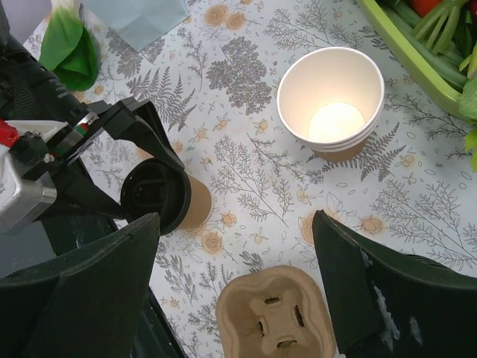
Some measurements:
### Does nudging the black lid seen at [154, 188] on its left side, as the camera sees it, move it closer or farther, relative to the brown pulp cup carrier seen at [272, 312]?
closer

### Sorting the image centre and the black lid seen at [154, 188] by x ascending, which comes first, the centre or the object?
the object

